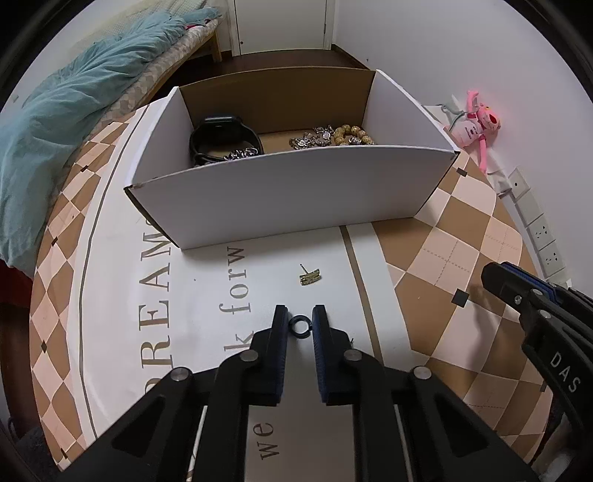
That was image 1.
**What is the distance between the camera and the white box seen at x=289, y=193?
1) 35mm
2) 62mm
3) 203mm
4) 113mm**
4

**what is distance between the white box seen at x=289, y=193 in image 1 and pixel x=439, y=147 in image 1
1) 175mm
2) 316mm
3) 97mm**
3

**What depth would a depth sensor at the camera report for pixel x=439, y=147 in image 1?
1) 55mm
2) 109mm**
2

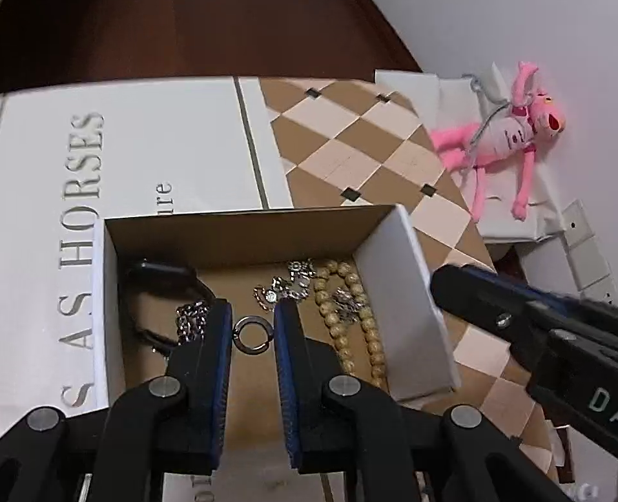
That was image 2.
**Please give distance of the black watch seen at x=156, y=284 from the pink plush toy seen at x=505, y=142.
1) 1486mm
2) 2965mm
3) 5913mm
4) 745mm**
4

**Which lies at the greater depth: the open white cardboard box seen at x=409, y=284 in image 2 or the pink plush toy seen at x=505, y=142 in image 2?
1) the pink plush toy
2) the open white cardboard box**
1

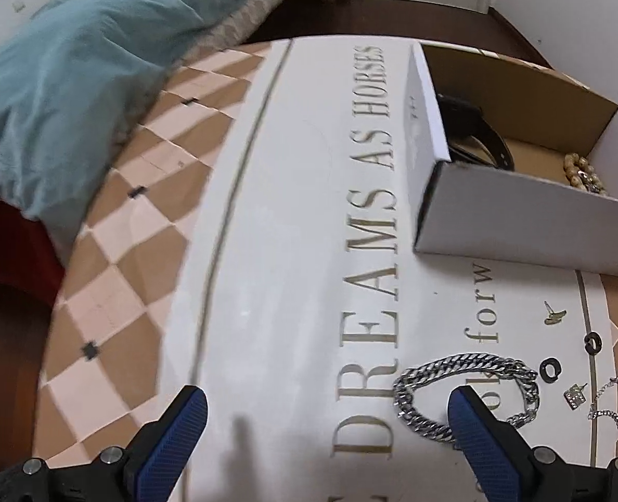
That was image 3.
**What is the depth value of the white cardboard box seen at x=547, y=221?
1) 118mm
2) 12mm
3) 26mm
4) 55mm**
1

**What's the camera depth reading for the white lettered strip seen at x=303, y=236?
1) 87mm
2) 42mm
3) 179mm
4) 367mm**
3

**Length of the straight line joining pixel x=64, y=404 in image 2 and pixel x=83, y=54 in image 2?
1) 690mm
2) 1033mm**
2

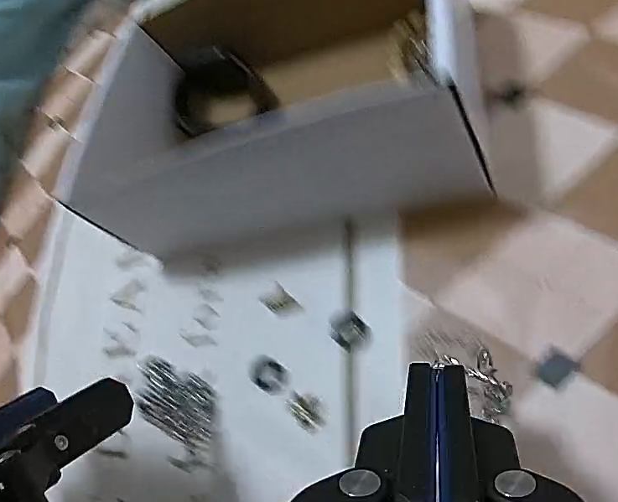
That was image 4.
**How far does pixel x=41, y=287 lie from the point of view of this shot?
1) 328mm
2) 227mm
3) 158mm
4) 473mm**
1

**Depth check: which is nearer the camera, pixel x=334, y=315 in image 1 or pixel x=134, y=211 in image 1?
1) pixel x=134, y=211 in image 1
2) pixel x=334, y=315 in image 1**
2

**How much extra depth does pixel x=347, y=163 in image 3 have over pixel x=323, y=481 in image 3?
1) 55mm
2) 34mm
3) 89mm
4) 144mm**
3

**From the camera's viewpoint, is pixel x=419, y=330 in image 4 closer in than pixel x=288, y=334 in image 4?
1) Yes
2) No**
1

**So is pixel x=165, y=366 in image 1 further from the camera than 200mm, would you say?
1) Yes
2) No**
2

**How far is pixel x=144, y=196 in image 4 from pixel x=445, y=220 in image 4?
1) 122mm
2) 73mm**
1

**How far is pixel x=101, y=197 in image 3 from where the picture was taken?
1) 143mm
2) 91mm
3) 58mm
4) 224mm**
4

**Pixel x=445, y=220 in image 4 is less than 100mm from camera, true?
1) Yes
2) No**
2

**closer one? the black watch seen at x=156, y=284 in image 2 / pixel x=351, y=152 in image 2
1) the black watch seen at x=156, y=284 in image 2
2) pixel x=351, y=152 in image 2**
1

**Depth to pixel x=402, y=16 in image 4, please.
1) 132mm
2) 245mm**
2

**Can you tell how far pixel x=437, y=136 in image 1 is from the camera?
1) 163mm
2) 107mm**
2

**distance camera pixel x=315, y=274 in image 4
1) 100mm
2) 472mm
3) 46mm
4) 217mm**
4

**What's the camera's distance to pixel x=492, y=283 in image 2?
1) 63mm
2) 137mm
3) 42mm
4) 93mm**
2

